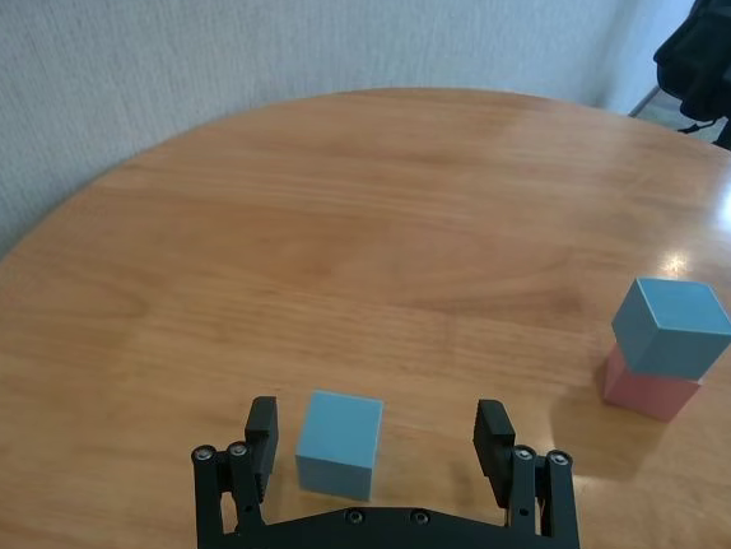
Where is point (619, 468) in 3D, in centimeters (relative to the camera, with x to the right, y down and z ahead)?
(11.1, 8.5, 21.9)

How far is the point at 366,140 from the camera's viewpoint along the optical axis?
0.42 meters

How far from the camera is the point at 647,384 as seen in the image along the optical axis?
22.3cm

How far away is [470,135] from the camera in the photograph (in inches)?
17.11

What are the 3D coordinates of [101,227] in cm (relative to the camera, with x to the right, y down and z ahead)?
(-17.9, -3.2, 33.1)

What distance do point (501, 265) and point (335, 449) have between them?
0.17 meters

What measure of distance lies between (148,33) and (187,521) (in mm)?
340

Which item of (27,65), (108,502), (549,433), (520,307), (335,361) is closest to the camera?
(108,502)

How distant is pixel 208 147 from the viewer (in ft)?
1.35

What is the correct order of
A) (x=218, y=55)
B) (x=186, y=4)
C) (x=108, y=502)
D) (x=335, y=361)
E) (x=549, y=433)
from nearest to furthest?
(x=108, y=502) < (x=549, y=433) < (x=335, y=361) < (x=186, y=4) < (x=218, y=55)

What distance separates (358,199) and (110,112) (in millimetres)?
199

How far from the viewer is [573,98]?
1.35m

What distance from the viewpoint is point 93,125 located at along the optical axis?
363mm

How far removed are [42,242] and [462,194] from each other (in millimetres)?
290

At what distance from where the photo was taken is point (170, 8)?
1.220 ft

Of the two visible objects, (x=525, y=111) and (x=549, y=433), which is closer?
(x=549, y=433)

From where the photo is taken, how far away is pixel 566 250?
1.073ft

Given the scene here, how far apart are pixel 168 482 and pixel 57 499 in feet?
0.15

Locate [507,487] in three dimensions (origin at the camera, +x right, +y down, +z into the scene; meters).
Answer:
(0.040, 0.060, 0.141)

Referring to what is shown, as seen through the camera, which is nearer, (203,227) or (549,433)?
(549,433)

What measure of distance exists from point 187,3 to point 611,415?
15.77 inches

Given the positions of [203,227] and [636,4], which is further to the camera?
[636,4]

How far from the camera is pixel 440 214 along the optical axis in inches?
13.85
